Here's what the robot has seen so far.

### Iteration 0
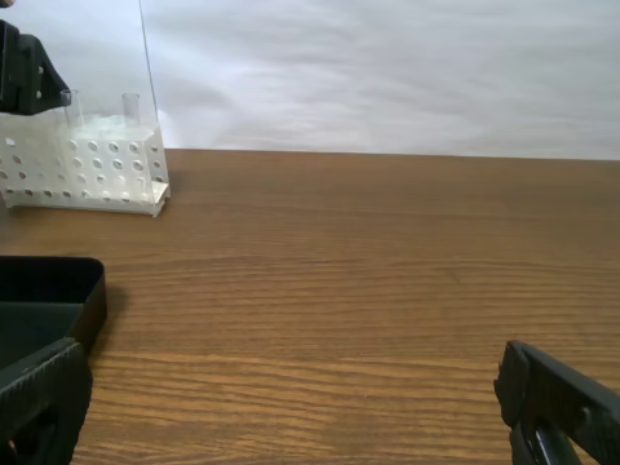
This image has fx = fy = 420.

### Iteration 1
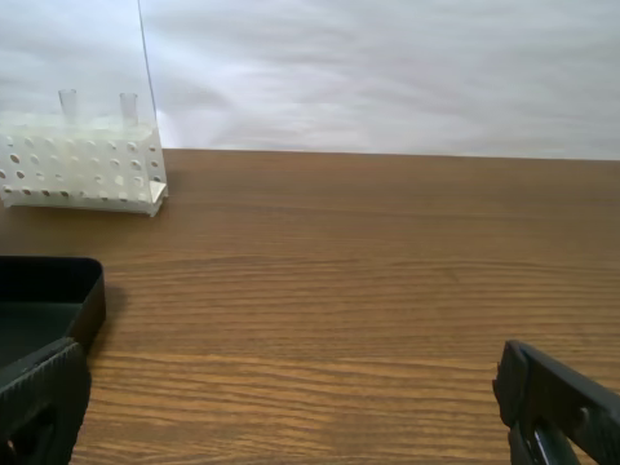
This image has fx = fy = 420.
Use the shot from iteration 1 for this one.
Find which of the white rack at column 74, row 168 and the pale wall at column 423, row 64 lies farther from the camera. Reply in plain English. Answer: Of the white rack at column 74, row 168 and the pale wall at column 423, row 64, the more remote from the camera is the pale wall.

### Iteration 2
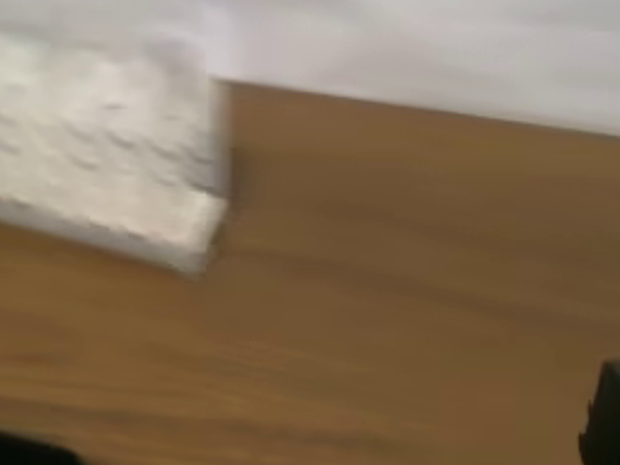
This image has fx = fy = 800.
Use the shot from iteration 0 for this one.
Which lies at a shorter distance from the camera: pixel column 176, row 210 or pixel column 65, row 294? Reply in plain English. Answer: Pixel column 176, row 210 and pixel column 65, row 294 differ in depth, and the closer of them is pixel column 65, row 294.
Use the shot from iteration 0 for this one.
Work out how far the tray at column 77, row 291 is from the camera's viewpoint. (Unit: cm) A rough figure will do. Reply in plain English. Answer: The depth of the tray at column 77, row 291 is 33 cm.
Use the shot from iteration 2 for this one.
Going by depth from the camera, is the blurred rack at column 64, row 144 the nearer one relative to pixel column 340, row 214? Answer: yes
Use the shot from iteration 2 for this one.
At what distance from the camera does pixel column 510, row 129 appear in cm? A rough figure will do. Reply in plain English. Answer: The depth at pixel column 510, row 129 is 54 cm.
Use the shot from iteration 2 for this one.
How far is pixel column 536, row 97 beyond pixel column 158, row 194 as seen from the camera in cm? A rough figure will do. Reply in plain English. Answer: Pixel column 536, row 97 sits deeper in the scene than pixel column 158, row 194, by 14 cm.
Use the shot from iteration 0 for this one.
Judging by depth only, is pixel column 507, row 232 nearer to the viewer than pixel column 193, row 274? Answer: no
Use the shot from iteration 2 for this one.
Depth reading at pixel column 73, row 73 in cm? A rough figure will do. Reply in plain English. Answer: The camera sees pixel column 73, row 73 at a depth of 39 cm.
